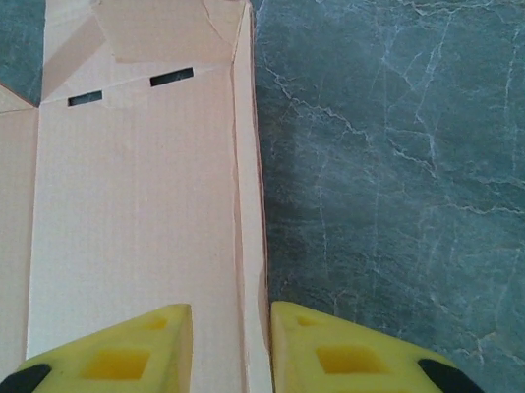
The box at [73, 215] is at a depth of 0.161 m.
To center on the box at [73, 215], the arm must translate left.
